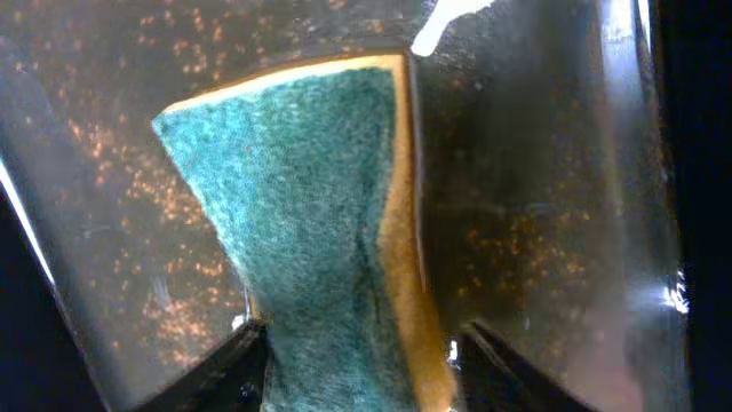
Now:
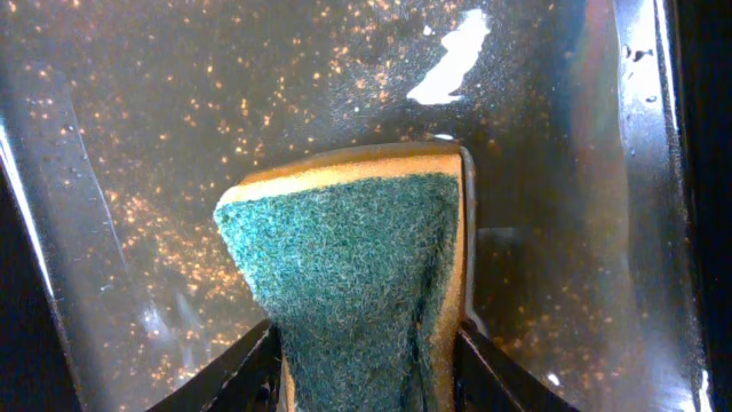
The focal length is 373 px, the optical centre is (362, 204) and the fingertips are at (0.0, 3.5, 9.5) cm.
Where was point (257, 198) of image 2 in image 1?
[195, 104]
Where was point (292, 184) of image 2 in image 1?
[231, 90]
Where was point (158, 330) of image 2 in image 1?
[140, 264]
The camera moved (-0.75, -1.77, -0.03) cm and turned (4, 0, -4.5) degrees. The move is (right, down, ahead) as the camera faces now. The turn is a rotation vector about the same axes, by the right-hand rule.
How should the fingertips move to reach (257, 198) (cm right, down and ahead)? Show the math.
Same point in image 1: (195, 104)
Lens distortion: small
With the camera's turn undone = (195, 104) rotated by (-4, 0, 4.5) degrees = (205, 119)
Shift in y = 119 − 198 = -79 px
Pixels from centre = 119 − 204 = -85 px
Depth = (focal length × move down − pixels from centre × move ahead) / shift = (373 × (-1.77) − (-85) × (-0.03)) / (-79) = (-660.21 − 2.55) / (-79) = -662.76 / (-79) = 8.4 cm
Right of the camera = (x − centre x) × depth / focal length = (257 − 362) × 8.4 / 373 = -2.4 cm
Down from the camera = (y − centre y) × depth / focal length = (198 − 204) × 8.4 / 373 = -0.1 cm
Offset = (right, down, depth) − fingertips = (-2.4, -0.1, 8.4) − (0.0, 3.5, 9.5) = (-2.4, -3.6, -1.1) cm
Between the fingers? no
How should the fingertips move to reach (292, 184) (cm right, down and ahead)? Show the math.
Same point in image 1: (231, 90)
Lens distortion: small
With the camera's turn undone = (231, 90) rotated by (-4, 0, 4.5) degrees = (242, 108)
Shift in y = 108 − 184 = -76 px
Pixels from centre = 108 − 204 = -96 px
Depth = (focal length × move down − pixels from centre × move ahead) / shift = (373 × (-1.77) − (-96) × (-0.03)) / (-76) = (-660.21 − 2.88) / (-76) = -663.09 / (-76) = 8.7 cm
Right of the camera = (x − centre x) × depth / focal length = (292 − 362) × 8.7 / 373 = -1.6 cm
Down from the camera = (y − centre y) × depth / focal length = (184 − 204) × 8.7 / 373 = -0.5 cm
Offset = (right, down, depth) − fingertips = (-1.6, -0.5, 8.7) − (0.0, 3.5, 9.5) = (-1.6, -4.0, -0.8) cm
Between the fingers? no
